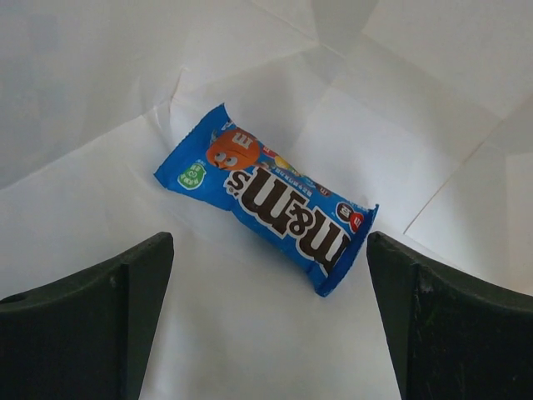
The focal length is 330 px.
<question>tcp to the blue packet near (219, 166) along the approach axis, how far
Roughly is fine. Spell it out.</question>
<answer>Seven centimetres</answer>
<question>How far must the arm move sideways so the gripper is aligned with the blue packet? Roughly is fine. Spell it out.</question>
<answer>Three centimetres to the left</answer>
